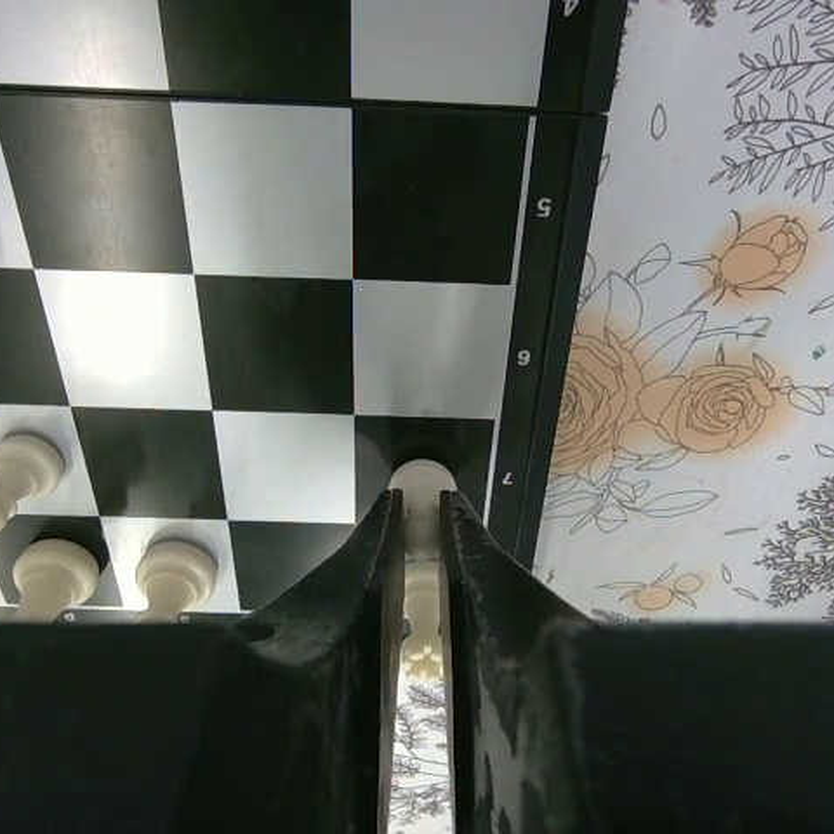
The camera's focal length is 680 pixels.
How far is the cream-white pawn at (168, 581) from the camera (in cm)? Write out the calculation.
Real span ≈ 1.9 cm
Opposite edges: (138, 581), (216, 581)
Span in the image = 216 - 138 = 78 px
Depth = focal length × real span / span in the image = 680 × 1.9 / 78 = 16.6 cm
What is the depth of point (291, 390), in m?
0.149
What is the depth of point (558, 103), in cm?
12.0
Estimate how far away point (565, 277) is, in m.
0.137
